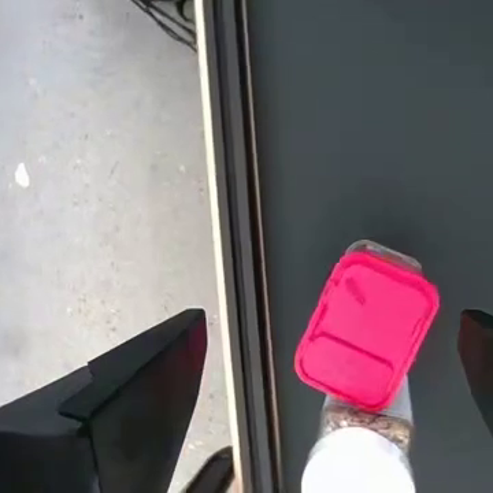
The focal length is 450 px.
Query: Compute the distance along the gripper's forward axis from the finger tips to the pink-lidded pack. [centimeters]
Result: 7.5
Query: For the next grasp on the pink-lidded pack, shift left or shift right?
Result: right
